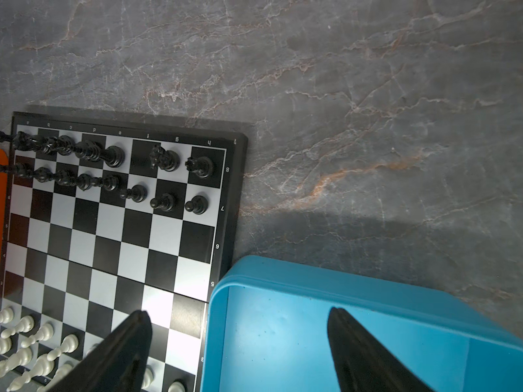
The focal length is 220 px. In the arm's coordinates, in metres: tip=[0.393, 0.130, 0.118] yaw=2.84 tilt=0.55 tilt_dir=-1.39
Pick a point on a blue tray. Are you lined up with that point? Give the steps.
Blue tray: pixel (283, 308)
Spot straight below the gripper: (258, 276)
Error right in the image ≈ 0.013 m
Error up in the image ≈ -0.041 m
Image right, in the arm's axes = (cos(yaw), sin(yaw)) = (cos(2.84), sin(2.84)) = (-0.955, 0.297)
Image up, in the arm's axes = (-sin(yaw), cos(yaw)) = (-0.297, -0.955)
Move = error right × image right + error up × image up = 0.013 × (-0.955, 0.297) + (-0.041) × (-0.297, -0.955) = (0.000, 0.043) m
Target = tip + move = (0.393, 0.130) + (0.000, 0.043) = (0.393, 0.173) m
Length of the move = √(0.000² + 0.043²) = 0.043 m
Lined up (within 0.02 m)? 0.043 ≥ 0.02, so no
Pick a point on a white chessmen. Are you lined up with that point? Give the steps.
White chessmen: pixel (4, 317)
Spot straight below the gripper: (258, 276)
Error right in the image ≈ -0.298 m
Error up in the image ≈ -0.077 m
Image right, in the arm's axes = (cos(yaw), sin(yaw)) = (cos(2.84), sin(2.84)) = (-0.955, 0.297)
Image up, in the arm's axes = (-sin(yaw), cos(yaw)) = (-0.297, -0.955)
Move = error right × image right + error up × image up = -0.298 × (-0.955, 0.297) + (-0.077) × (-0.297, -0.955) = (0.307, -0.015) m
Target = tip + move = (0.393, 0.130) + (0.307, -0.015) = (0.700, 0.115) m
Length of the move = √(0.307² + (-0.015)²) = 0.307 m
Lined up (within 0.02 m)? 0.307 ≥ 0.02, so no
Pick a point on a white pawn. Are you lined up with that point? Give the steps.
White pawn: pixel (26, 324)
Spot straight below the gripper: (258, 276)
Error right in the image ≈ -0.264 m
Error up in the image ≈ -0.080 m
Image right, in the arm's axes = (cos(yaw), sin(yaw)) = (cos(2.84), sin(2.84)) = (-0.955, 0.297)
Image up, in the arm's axes = (-sin(yaw), cos(yaw)) = (-0.297, -0.955)
Move = error right × image right + error up × image up = -0.264 × (-0.955, 0.297) + (-0.080) × (-0.297, -0.955) = (0.276, -0.002) m
Target = tip + move = (0.393, 0.130) + (0.276, -0.002) = (0.669, 0.128) m
Length of the move = √(0.276² + (-0.002)²) = 0.276 m
Lined up (within 0.02 m)? 0.276 ≥ 0.02, so no
